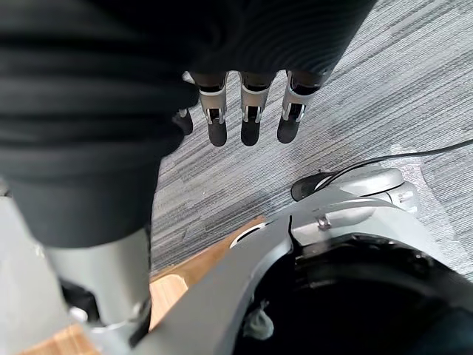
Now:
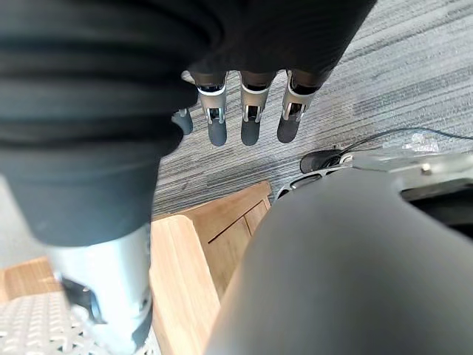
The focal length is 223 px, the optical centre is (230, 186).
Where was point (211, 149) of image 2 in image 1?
[204, 194]
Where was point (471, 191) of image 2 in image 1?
moved
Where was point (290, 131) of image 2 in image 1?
on the gripper
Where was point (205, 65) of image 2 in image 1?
on the gripper
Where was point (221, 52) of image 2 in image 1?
on the gripper
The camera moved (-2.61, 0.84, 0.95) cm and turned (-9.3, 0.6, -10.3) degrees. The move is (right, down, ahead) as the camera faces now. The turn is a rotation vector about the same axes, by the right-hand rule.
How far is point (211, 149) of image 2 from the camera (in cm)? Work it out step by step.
In image 1: (204, 194)
Lens distortion: small
Corrected for the turn = (204, 194) rotated by (9.3, -0.6, 10.3) degrees = (204, 153)
Shift in x = 204 - 211 = -7 px, too small to triangulate
Depth by eye ≈ 74.1 cm
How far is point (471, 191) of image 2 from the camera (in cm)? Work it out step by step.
In image 1: it moved, so can't triangulate
Depth by eye ≈ 10.9 cm
